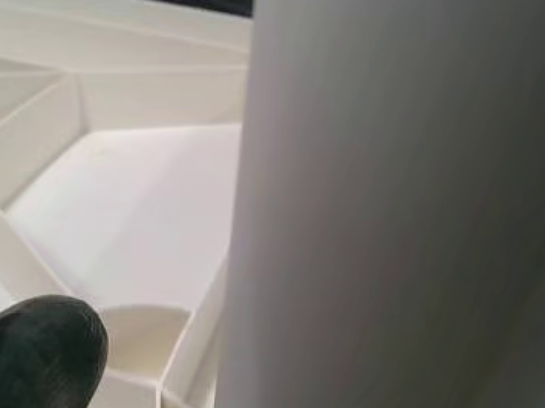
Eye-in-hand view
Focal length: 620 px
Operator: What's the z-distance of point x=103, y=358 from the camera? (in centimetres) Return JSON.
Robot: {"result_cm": 9.0}
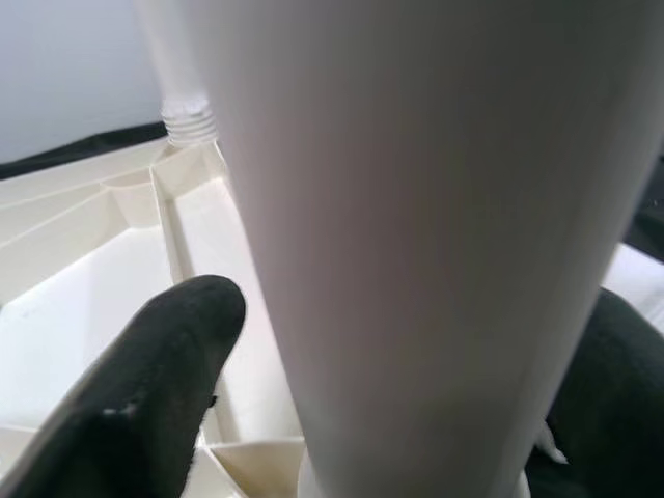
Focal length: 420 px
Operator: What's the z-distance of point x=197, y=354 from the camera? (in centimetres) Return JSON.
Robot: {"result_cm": 7.0}
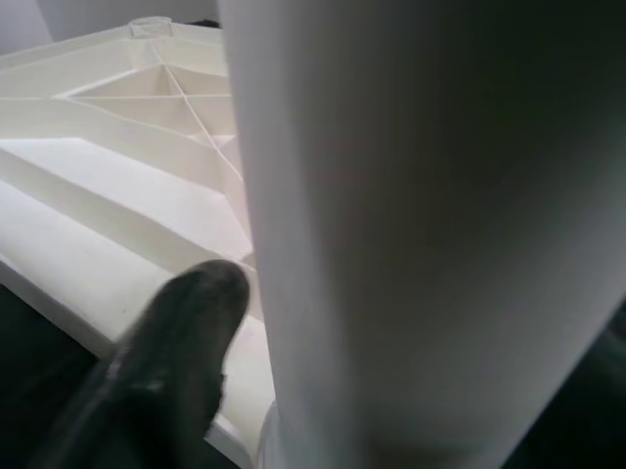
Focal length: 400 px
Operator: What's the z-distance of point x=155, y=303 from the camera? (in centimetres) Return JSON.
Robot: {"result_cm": 7.1}
